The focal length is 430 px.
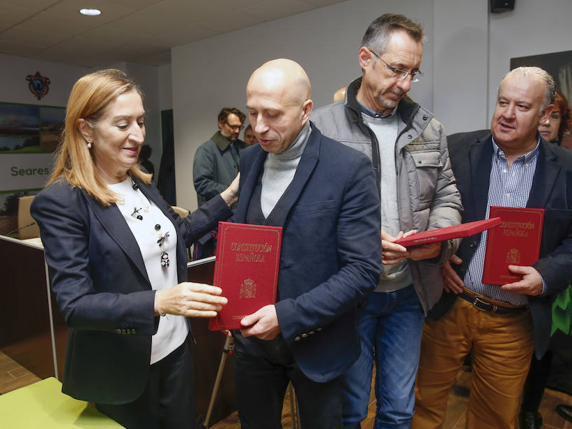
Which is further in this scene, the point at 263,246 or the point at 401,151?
the point at 401,151

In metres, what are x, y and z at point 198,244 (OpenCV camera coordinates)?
(-0.49, 0.17, 2.39)

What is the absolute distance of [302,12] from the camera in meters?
4.95

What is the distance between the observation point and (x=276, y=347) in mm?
1246

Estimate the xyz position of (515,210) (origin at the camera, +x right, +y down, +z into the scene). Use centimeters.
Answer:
(83, -1, 155)

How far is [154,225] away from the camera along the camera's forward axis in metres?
1.33

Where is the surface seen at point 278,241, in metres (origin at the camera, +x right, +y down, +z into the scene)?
(-0.02, 0.07, 1.14)

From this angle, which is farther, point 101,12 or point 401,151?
point 101,12

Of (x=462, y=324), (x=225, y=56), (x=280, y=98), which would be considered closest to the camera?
(x=280, y=98)

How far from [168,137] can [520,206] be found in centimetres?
662

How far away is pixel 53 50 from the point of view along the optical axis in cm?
674

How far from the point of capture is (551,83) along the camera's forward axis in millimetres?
1657

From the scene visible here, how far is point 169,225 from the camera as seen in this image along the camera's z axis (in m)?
1.38

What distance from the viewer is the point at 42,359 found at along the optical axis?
3005 mm

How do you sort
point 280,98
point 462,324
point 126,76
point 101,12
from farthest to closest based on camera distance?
point 101,12 → point 462,324 → point 126,76 → point 280,98

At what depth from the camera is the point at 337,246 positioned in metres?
1.20

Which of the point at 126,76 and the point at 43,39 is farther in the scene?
the point at 43,39

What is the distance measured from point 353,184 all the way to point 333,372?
539mm

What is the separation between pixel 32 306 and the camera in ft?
9.91

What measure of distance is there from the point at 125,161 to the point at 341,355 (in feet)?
2.78

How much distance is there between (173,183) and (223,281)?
622cm

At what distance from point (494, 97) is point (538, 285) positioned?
2.65 metres

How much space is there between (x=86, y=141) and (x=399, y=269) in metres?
1.09
